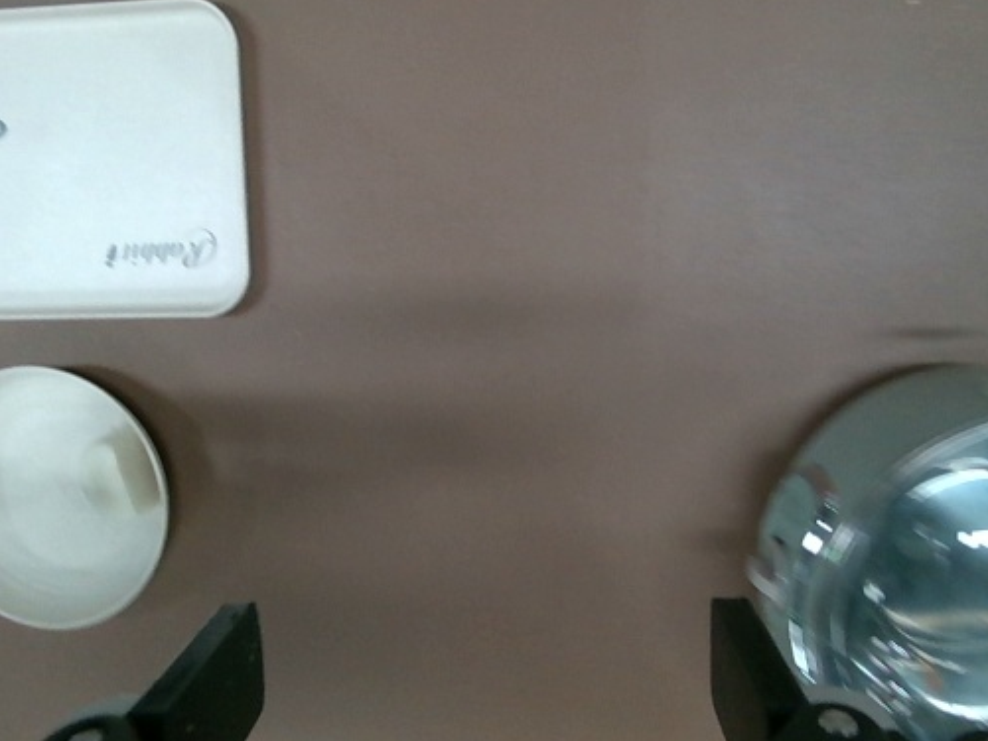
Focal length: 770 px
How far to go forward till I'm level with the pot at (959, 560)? around 28.3 cm
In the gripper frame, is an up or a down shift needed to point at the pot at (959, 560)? down
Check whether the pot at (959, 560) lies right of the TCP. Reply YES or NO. YES
